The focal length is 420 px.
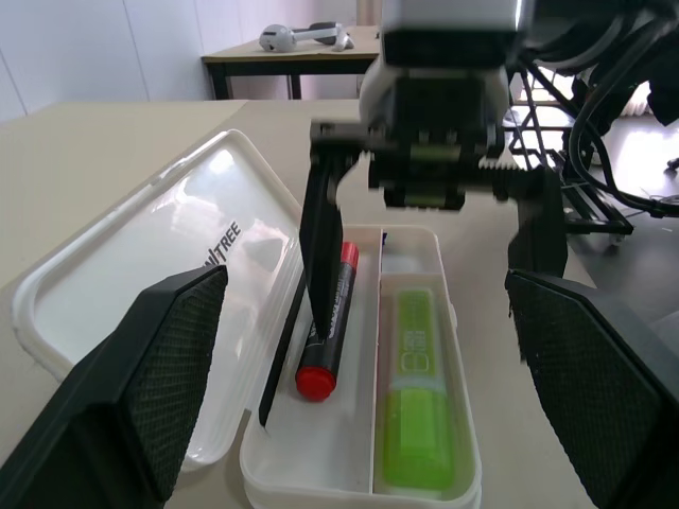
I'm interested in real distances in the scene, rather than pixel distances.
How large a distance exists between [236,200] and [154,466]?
7.04 inches

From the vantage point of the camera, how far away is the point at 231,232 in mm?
211

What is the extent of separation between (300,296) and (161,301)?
16.0cm

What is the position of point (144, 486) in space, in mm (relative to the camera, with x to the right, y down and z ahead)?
(-29, 35, 63)

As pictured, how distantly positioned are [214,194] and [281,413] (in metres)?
0.112

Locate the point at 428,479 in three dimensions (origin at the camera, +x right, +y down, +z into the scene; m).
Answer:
(0.030, 0.076, 0.140)

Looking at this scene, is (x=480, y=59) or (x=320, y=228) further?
(x=320, y=228)

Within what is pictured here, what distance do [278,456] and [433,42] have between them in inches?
6.30

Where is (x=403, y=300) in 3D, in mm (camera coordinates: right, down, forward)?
(34, 23, 216)

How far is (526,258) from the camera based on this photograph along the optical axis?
0.171 metres

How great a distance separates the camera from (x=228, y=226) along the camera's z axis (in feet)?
0.694

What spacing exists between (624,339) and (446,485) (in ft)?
0.331

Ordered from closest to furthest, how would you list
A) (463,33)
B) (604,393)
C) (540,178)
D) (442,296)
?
(604,393), (463,33), (540,178), (442,296)

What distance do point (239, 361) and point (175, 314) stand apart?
0.110 m

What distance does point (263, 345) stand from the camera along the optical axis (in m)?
0.191

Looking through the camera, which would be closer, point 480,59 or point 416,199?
point 480,59

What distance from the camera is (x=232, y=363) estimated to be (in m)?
0.174

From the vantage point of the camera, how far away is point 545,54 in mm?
255

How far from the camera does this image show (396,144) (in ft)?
0.546

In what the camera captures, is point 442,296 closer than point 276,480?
No

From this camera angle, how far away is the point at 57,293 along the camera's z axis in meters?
0.126

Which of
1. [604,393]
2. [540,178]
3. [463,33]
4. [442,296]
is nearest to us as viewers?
[604,393]

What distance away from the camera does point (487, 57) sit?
140mm
